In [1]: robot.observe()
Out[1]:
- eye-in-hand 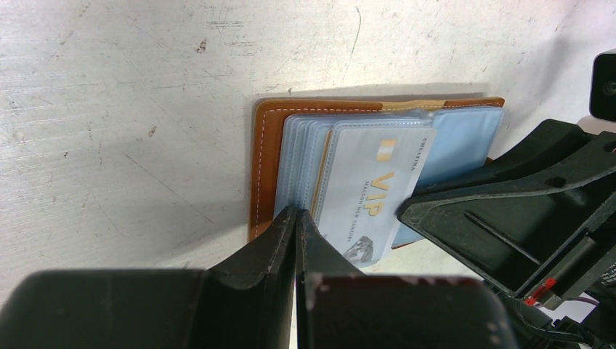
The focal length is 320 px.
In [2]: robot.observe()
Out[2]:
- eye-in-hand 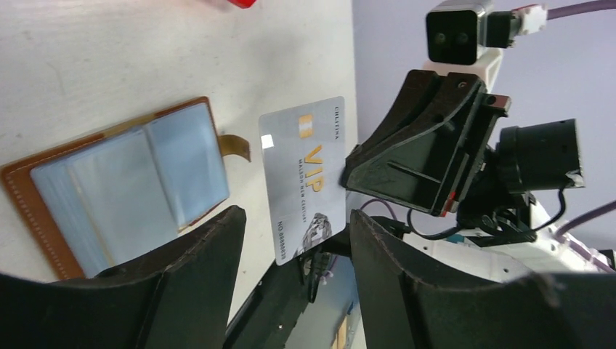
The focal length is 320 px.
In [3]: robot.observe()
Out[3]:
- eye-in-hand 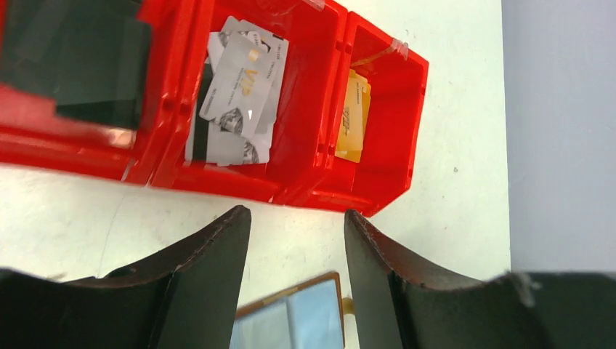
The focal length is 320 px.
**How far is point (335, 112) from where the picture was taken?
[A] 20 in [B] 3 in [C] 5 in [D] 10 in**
[D]

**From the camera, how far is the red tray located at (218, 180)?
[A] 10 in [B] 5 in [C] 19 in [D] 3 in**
[A]

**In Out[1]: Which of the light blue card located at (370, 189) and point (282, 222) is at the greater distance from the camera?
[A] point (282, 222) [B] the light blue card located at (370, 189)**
[B]

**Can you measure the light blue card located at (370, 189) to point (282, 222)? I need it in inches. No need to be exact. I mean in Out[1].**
2 in

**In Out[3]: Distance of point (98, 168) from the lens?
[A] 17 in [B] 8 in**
[B]

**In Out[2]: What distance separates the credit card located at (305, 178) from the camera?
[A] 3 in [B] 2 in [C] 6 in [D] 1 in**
[C]

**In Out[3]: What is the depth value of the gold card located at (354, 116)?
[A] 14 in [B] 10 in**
[A]

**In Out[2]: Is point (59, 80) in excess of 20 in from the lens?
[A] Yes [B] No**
[B]

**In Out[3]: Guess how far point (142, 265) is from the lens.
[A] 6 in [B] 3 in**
[B]

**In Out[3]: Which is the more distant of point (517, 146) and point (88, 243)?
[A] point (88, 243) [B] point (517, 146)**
[B]

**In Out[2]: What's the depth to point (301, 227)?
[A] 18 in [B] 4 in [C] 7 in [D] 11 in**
[C]

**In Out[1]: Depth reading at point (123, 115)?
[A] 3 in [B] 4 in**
[B]

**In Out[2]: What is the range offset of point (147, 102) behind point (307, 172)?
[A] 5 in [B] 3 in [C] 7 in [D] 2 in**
[B]

